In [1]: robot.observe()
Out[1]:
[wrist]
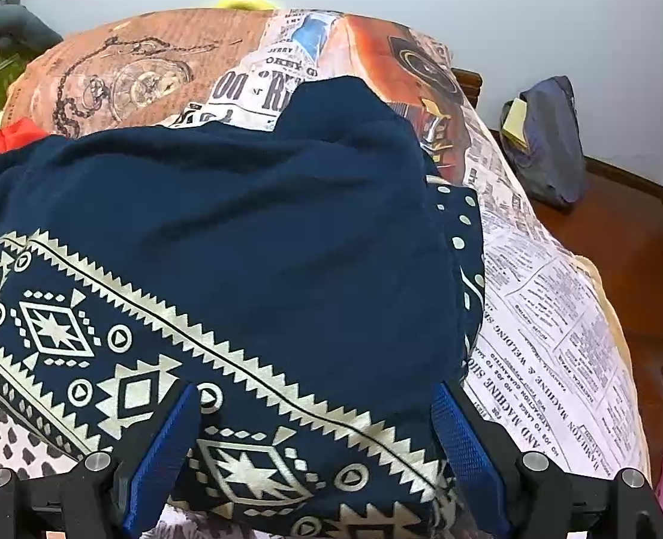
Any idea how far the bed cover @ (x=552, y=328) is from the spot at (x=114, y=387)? 23 cm
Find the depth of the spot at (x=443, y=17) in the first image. 103 cm
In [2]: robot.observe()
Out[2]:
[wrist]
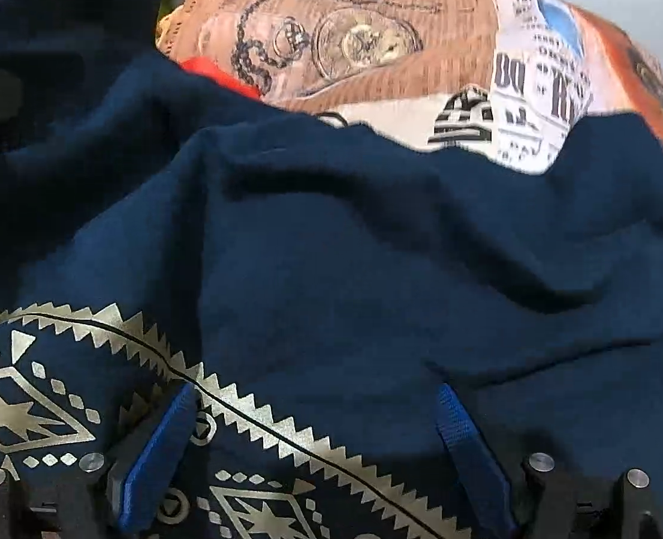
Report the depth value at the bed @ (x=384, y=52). 37 cm
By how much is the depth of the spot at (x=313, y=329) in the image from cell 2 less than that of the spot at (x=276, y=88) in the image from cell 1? 27 cm
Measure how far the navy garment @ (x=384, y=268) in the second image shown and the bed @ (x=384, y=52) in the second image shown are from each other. 36 cm
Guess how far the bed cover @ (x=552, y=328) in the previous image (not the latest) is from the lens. 20 cm
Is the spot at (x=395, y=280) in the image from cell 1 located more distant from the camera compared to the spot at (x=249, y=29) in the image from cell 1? No
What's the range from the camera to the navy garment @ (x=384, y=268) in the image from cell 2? 12 cm
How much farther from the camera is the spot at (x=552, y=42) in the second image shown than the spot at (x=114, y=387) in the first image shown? 17 cm
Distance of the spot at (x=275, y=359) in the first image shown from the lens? 13 cm
